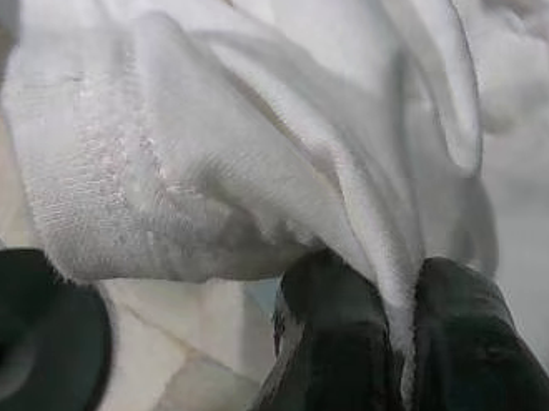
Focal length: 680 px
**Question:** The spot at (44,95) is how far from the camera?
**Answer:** 9.3 centimetres

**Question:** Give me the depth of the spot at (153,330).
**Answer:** 87.4 centimetres

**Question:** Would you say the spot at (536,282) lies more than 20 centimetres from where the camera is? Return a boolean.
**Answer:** false

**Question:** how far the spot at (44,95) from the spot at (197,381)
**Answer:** 77.6 centimetres

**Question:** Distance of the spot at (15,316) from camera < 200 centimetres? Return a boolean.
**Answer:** true

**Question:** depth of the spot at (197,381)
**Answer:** 83.0 centimetres

